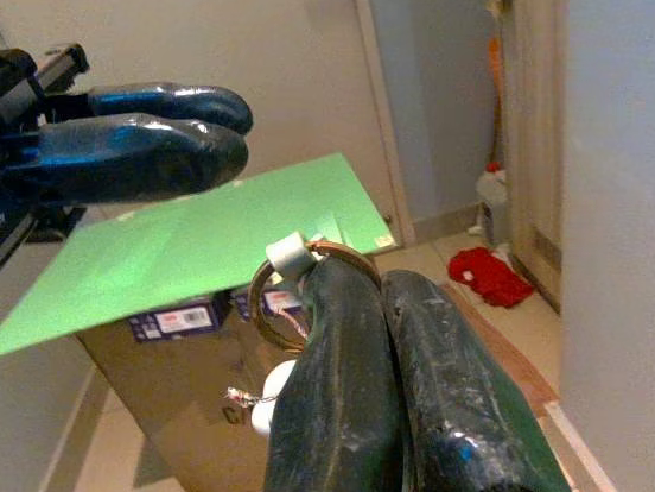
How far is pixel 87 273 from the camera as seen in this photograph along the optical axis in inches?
33.93

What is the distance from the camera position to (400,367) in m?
0.070

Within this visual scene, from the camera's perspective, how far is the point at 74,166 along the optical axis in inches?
5.69

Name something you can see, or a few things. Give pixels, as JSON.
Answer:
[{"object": "brass ring", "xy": [273, 298]}]

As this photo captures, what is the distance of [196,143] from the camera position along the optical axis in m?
0.140

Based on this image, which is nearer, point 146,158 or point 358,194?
point 146,158

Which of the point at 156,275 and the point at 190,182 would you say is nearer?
the point at 190,182

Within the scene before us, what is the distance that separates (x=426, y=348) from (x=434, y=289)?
0.019m

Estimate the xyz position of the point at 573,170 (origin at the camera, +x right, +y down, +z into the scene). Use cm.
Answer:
(33.5, -10.3, 64.1)

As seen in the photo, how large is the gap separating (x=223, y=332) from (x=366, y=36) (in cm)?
87.5

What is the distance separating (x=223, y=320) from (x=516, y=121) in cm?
76.4

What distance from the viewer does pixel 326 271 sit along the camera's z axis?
3.73 inches

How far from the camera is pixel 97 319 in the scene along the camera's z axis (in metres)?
0.719

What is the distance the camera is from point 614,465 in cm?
74.9

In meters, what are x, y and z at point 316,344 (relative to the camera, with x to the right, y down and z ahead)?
(-0.002, 0.014, 0.069)

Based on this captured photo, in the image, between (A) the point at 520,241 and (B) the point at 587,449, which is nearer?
(B) the point at 587,449

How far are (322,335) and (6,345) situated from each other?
0.822 metres

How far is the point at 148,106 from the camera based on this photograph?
0.164 m
